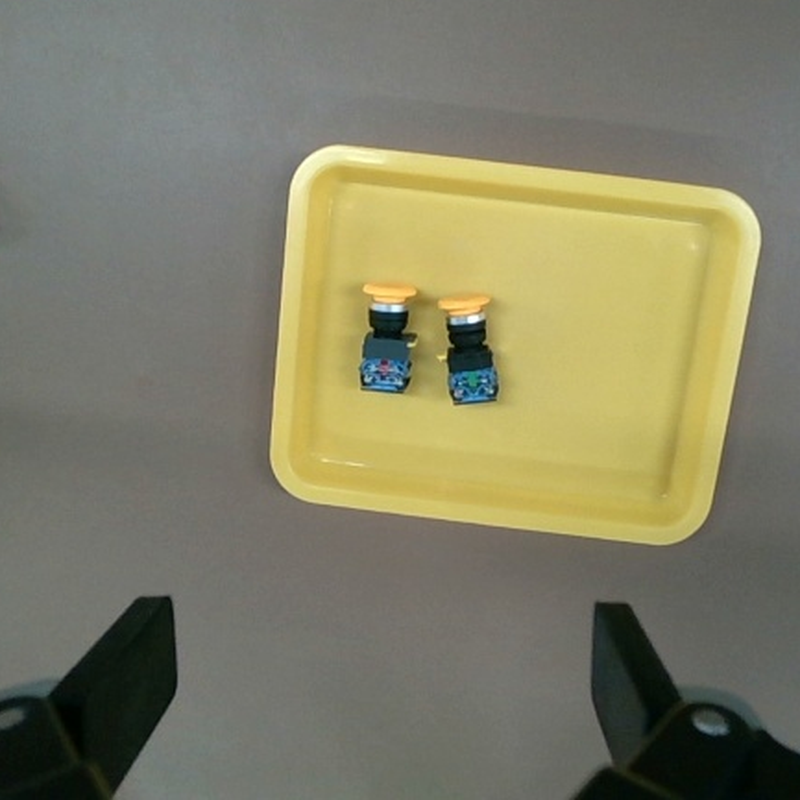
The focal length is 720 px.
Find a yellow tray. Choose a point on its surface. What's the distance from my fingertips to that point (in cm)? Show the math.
Where the fingertips would meet: pixel (391, 619), depth: about 16.4 cm
Yellow tray: pixel (584, 468), depth: about 55.5 cm
Forward = object depth - fingertip depth = 55.5 - 16.4 = 39.1 cm
Right of the fingertips: about 12.4 cm
Down from the fingertips: about 2.5 cm
Total distance = sqrt(forward^2 + right^2 + down^2) = sqrt(39.1^2 + 12.4^2 + 2.5^2) = 41.1 cm
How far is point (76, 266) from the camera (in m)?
0.546
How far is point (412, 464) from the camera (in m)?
0.561
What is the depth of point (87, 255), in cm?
54.5
